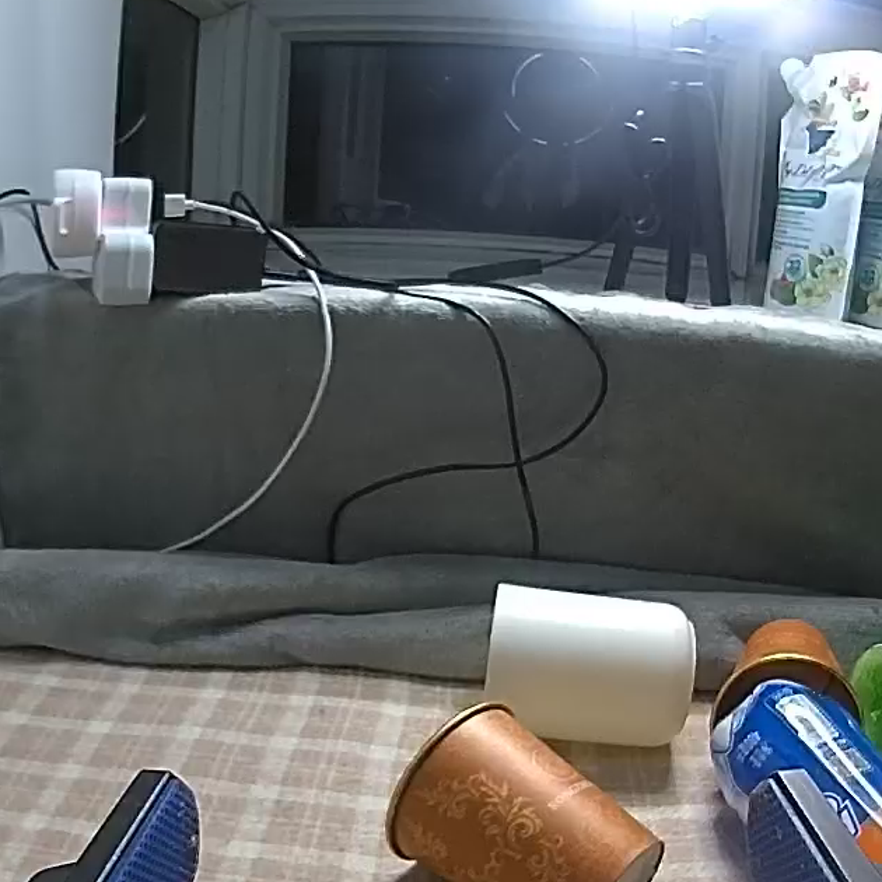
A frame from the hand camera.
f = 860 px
Q1. Compared with the white cup at (578, 667), which side is the grey cushion at (781, 451) on in the image, left or right?
A1. right

Q2. If the brown patterned paper cup at (493, 811) is the reference, is the grey cushion at (781, 451) closer to the camera or farther away?
A2. farther

Q3. Which side is the brown patterned paper cup at (493, 811) on compared to the grey cushion at (781, 451) in the image, right or left?
A3. left

Q4. On screen, must the white cup at (578, 667) move down or up to reach the grey cushion at (781, 451)?
A4. up

Q5. Quick one: the white cup at (578, 667) wider than 0.1 metres? Write 1 for yes and 0 for no.
A5. 0

